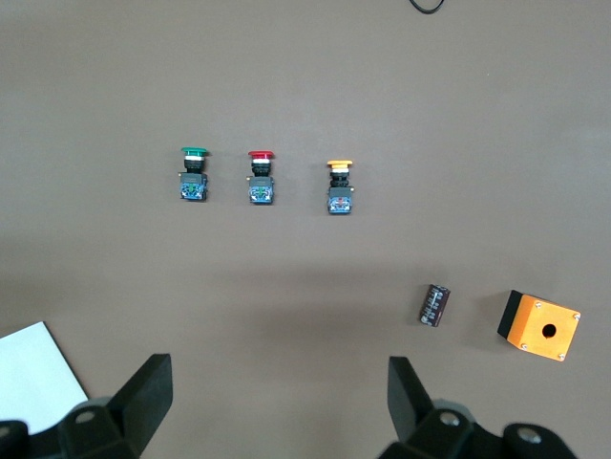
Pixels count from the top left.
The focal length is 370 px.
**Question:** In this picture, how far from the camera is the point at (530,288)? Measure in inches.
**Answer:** 23.3

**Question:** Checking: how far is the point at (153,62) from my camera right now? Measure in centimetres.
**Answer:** 56.6

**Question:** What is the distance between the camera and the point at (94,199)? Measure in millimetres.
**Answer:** 587

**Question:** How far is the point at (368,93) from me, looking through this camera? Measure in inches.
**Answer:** 22.3

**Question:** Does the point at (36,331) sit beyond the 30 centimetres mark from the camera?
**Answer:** yes

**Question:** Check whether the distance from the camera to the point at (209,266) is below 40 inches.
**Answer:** yes

